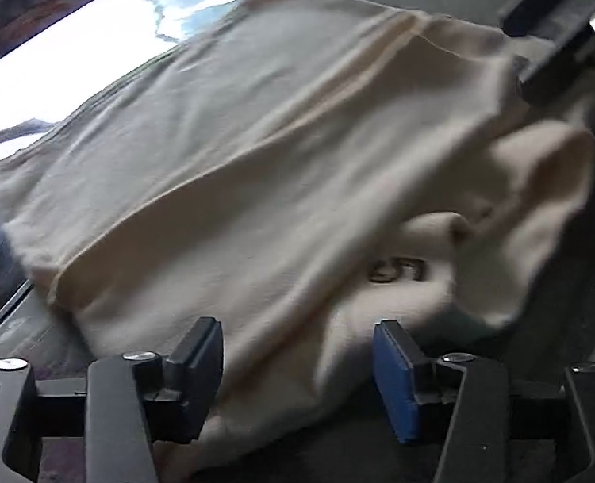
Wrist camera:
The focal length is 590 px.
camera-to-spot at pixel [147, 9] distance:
22.5 inches
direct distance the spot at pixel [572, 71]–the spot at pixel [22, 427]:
8.7 inches
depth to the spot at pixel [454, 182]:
8.8 inches
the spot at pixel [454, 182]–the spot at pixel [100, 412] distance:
6.8 inches
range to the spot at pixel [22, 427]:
3.1 inches
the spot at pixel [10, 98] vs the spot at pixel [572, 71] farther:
the spot at pixel [10, 98]
